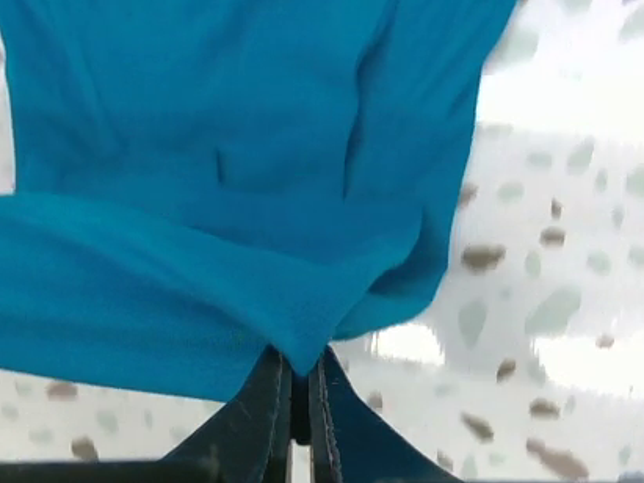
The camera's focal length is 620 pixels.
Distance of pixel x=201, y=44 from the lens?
29.9 centimeters
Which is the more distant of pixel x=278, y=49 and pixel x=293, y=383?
Pixel x=278, y=49
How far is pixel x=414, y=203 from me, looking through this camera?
28.4 centimeters
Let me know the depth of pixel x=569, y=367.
27.9 centimeters
